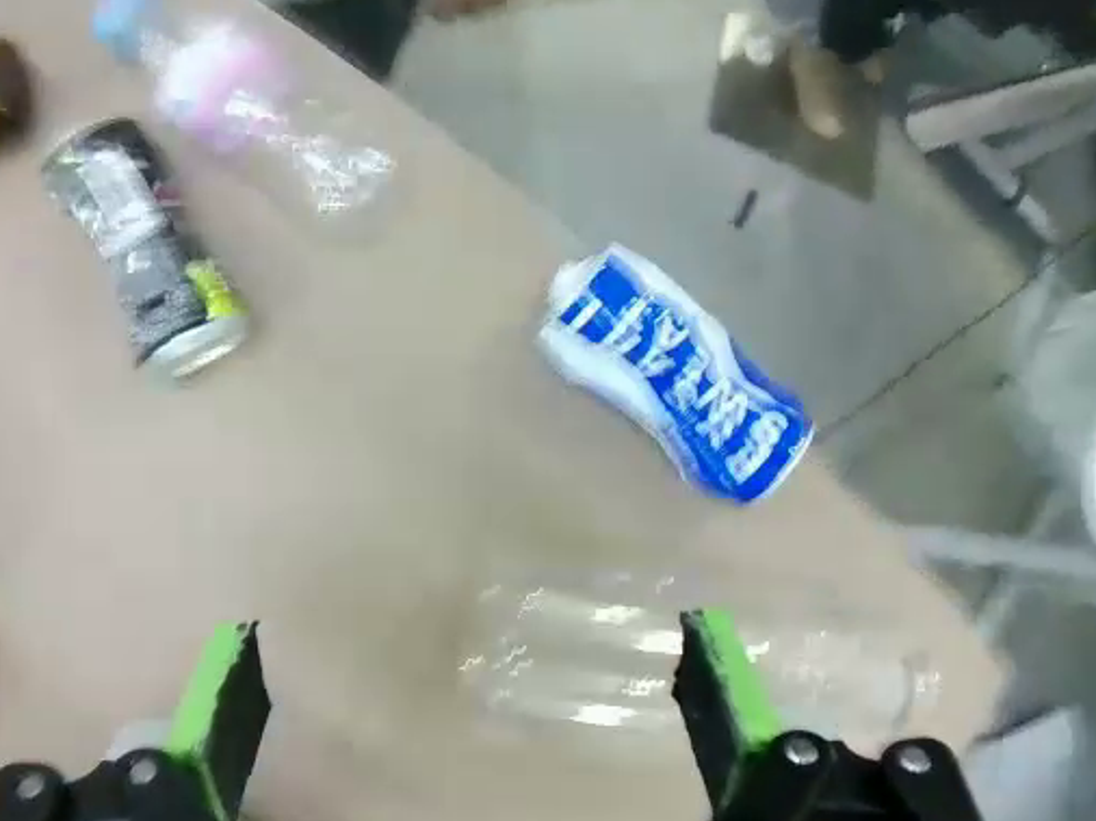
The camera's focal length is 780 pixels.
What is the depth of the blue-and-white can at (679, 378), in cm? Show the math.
Real size ≈ 13.3 cm
Edge pixels: (556, 276), (789, 471)
Size in the image = √((789 - 556)² + (471 - 276)²) = 304 px
Depth = focal length × real size / size in the image = 780 × 13.3 / 304 = 34.1 cm
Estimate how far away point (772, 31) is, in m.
1.350
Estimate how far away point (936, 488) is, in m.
1.333
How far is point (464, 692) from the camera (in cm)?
34.4
